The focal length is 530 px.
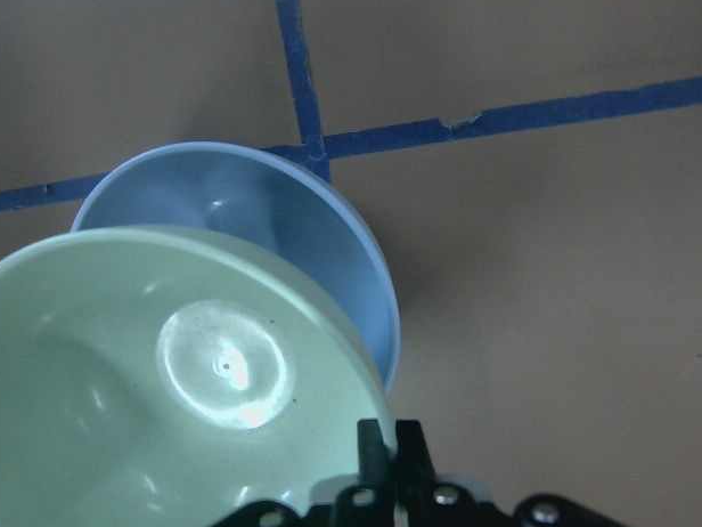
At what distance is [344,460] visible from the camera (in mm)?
173

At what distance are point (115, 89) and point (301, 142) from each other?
0.09 metres

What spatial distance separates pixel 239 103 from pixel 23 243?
13.7 cm

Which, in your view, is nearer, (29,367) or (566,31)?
(29,367)

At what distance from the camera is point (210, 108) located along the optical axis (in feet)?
0.74

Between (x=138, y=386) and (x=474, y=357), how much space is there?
0.470 feet

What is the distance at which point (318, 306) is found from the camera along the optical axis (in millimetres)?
148

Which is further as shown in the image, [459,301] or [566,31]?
[459,301]

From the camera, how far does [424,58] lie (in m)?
0.20

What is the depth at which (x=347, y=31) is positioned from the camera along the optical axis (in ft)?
0.67

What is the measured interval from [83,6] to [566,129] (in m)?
0.20

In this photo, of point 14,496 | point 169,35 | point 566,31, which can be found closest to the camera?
point 14,496

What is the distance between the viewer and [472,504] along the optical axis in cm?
11.1

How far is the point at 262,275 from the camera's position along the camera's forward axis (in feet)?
0.49

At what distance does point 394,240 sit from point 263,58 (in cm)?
9.2

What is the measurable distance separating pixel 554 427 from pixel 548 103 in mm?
144

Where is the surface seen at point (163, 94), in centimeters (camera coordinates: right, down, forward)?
(-8.1, -7.3, 22.7)

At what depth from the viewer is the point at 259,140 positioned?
0.23 meters

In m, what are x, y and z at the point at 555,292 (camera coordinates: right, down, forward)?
(0.086, 0.012, 0.222)

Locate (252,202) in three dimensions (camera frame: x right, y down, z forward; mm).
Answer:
(-41, -26, 221)

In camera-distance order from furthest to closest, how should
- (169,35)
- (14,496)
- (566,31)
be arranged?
(169,35), (566,31), (14,496)

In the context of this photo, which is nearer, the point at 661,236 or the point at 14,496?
the point at 14,496

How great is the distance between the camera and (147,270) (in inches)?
6.64
